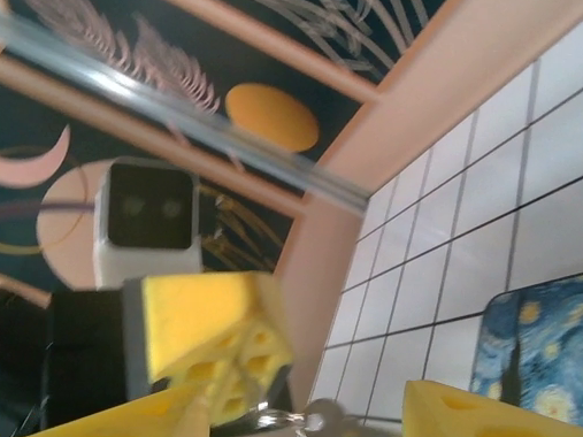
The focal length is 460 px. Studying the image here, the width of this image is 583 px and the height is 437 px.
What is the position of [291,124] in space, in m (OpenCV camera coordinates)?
(0.000, -0.167, 0.819)

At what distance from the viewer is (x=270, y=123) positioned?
0.836 metres

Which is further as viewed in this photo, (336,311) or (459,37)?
(336,311)

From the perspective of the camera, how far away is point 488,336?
0.261 m

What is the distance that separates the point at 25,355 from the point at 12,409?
2.9cm

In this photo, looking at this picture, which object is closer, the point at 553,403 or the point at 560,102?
the point at 553,403

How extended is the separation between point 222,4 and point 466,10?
322mm

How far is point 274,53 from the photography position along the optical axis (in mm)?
687

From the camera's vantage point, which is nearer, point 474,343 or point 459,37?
point 474,343

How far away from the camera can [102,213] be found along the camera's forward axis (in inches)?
8.05

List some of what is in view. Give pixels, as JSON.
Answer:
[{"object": "key", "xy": [332, 427]}]

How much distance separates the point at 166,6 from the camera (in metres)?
0.675

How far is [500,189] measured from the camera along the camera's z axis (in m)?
0.458

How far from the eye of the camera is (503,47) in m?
0.545

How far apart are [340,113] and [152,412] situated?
0.711 m

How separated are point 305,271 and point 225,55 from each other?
39.7 cm

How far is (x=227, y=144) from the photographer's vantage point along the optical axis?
0.881m

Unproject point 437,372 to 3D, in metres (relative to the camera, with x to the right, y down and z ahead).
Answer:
(0.138, 0.145, 0.420)
